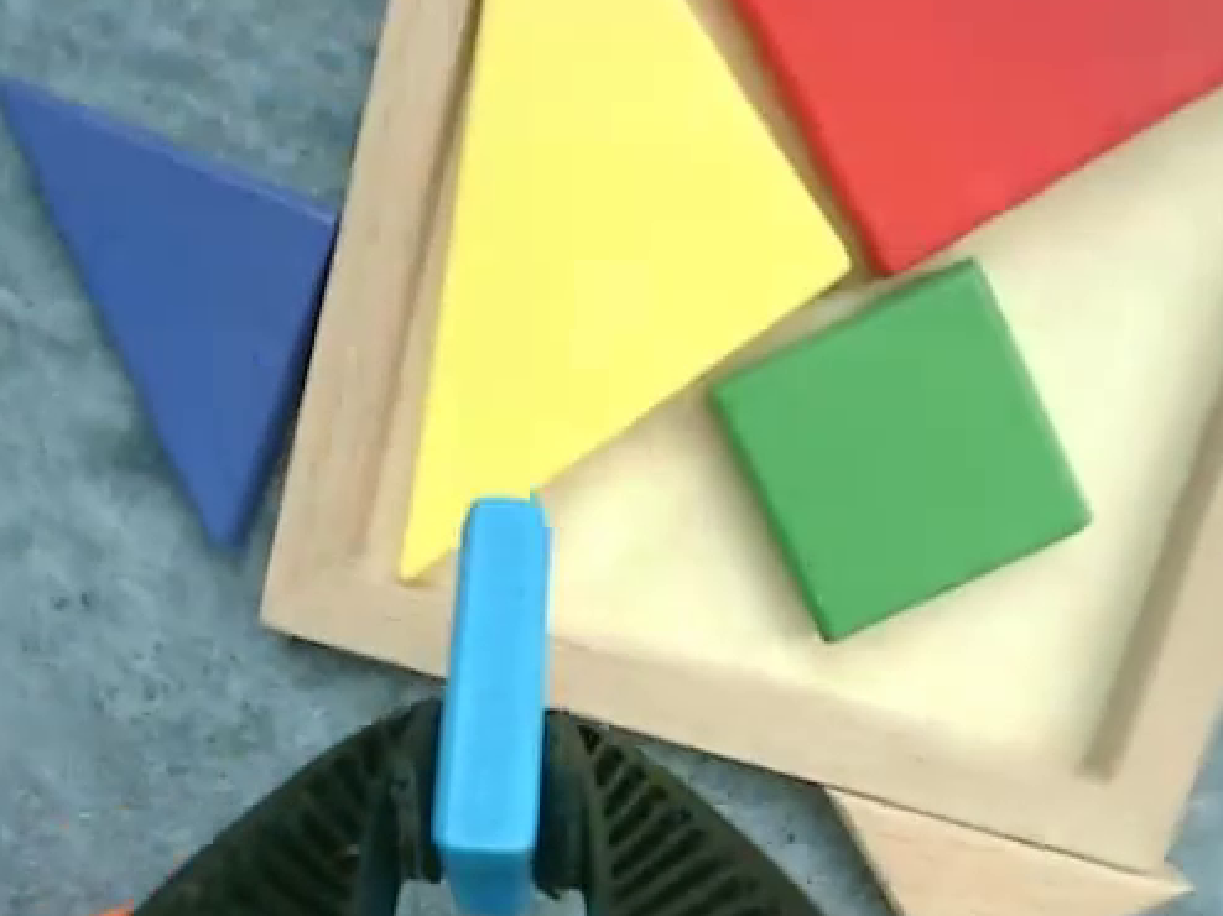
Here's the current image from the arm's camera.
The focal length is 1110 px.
Estimate the distance that separates the green square at pixel (x=899, y=446) and the dark blue triangle at pixel (x=186, y=268). [cm]
approx. 9.1 centimeters
Looking at this photo, what's the depth of the yellow triangle at pixel (x=592, y=231), in cm?
approx. 13.4 centimeters
The green square at pixel (x=899, y=446) — depth, in cm?
approx. 13.5 centimeters
How much is the width of the green square at pixel (x=899, y=446), in cm?
approx. 3.4 centimeters
Determine the distance from the wooden tray at pixel (x=778, y=716) to the red triangle at pixel (x=976, y=60). [cm]
approx. 8.1 centimeters
